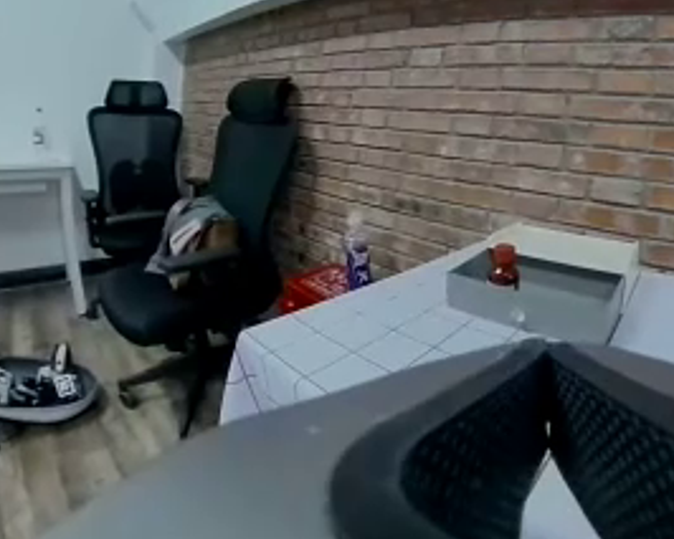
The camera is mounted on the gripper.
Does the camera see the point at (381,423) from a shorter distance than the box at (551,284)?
Yes.
